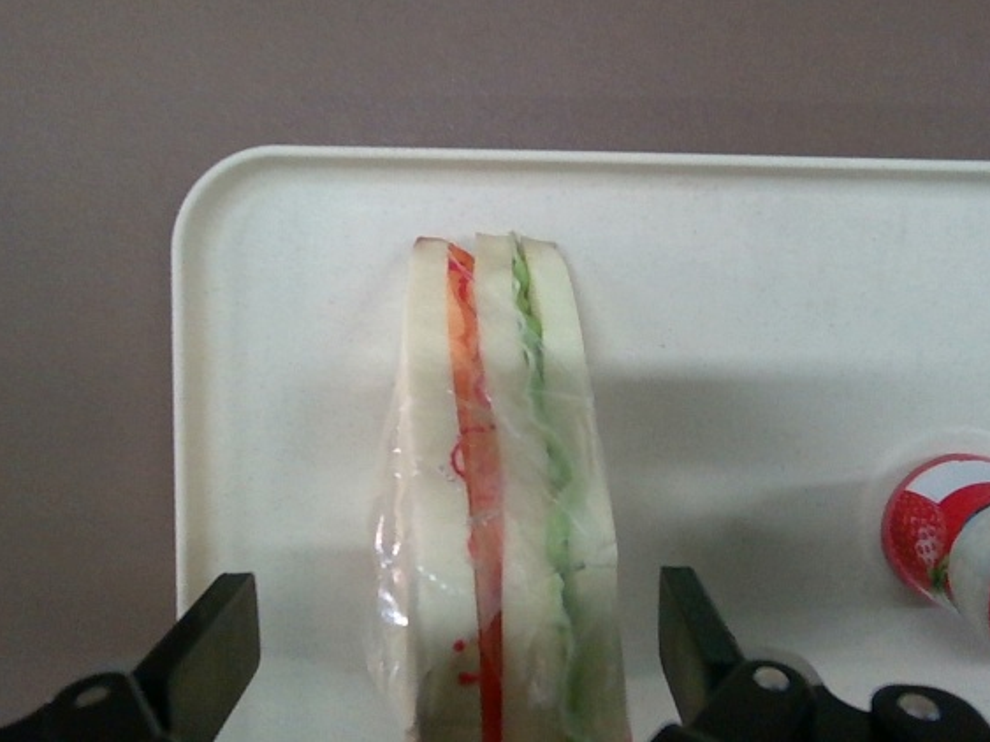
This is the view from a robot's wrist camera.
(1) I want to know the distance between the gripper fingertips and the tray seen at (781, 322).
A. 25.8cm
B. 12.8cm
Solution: B
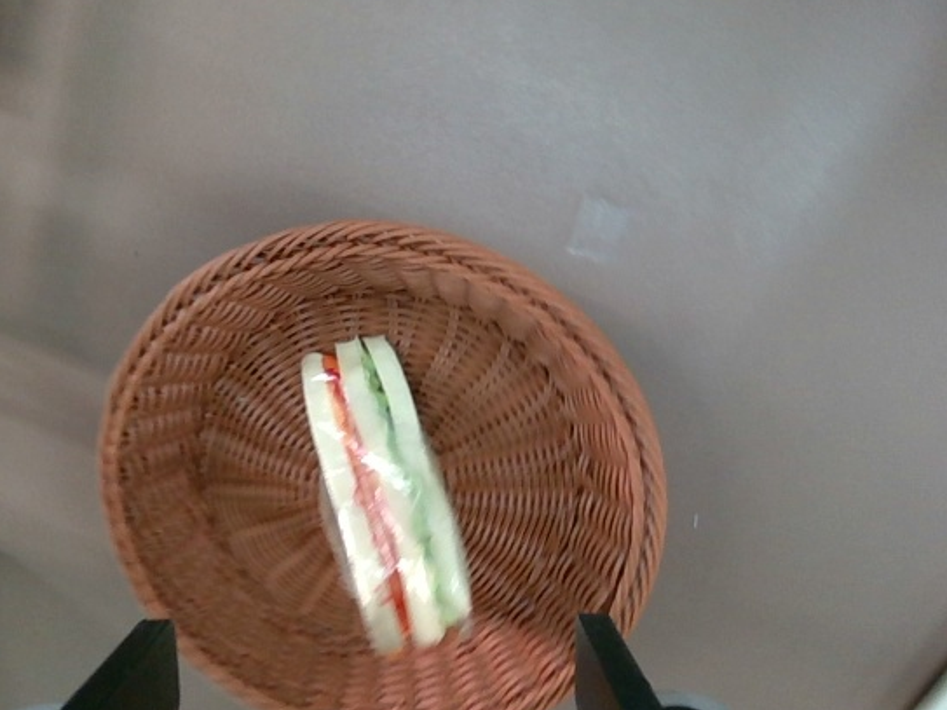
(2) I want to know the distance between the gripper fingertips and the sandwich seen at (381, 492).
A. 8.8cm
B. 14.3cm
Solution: B
